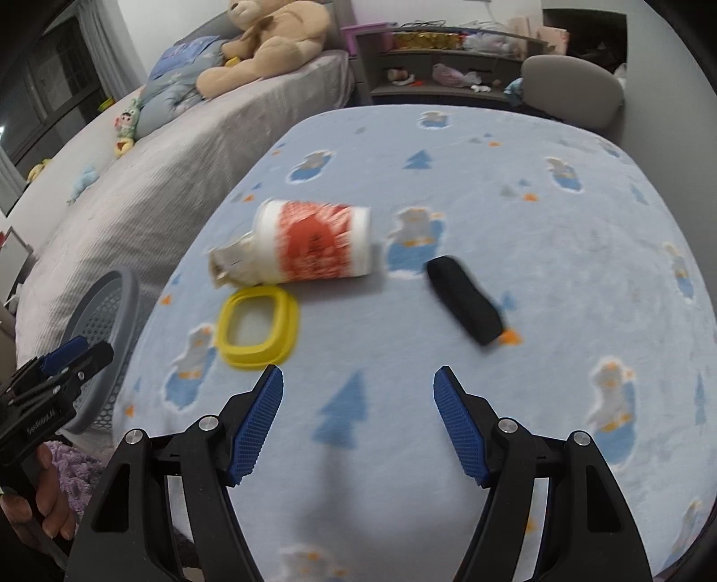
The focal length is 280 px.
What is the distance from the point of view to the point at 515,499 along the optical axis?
44 mm

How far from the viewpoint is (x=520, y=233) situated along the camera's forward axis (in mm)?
219

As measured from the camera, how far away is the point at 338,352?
192 mm

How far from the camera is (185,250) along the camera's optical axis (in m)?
0.531

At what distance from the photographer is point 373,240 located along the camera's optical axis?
0.801 ft

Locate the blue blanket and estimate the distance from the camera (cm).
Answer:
[559, 268], 19.1 cm

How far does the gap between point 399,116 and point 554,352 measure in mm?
443

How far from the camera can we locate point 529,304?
0.593 feet

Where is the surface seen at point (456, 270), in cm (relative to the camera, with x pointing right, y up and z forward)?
(6.8, 2.0, 18.4)

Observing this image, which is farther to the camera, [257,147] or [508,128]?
[257,147]

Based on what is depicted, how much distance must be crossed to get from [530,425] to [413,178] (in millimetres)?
269

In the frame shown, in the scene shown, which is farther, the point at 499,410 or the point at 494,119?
the point at 494,119

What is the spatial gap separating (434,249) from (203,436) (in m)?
0.213

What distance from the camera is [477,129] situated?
13.57 inches

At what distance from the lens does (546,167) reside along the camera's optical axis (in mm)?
269

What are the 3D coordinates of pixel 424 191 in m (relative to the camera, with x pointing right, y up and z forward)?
(0.069, 0.115, 0.271)

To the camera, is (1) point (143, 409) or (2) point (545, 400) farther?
(1) point (143, 409)

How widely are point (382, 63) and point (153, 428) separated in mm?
1602
